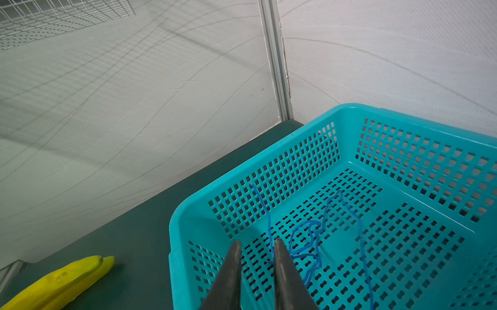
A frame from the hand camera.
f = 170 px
**Question:** What sign is the teal basket near x=413, y=169's horizontal offset from centre if leftward counts as positive, positive or negative? Answer in JSON.
**Answer:** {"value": "negative"}

**Question:** If the camera swivels sideways, in which direction, left or right, is the banana near x=52, y=283 lost before it is ever centred? Answer in JSON.
**Answer:** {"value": "right"}

**Question:** Which answer, left or right, is the true side of the gripper where the banana near x=52, y=283 sits in the camera view? Answer in JSON.
**Answer:** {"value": "left"}

**Question:** Which side of the teal basket near x=413, y=169 would you tap to send it away from the middle of the picture, right or left? Answer in JSON.
**Answer:** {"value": "left"}

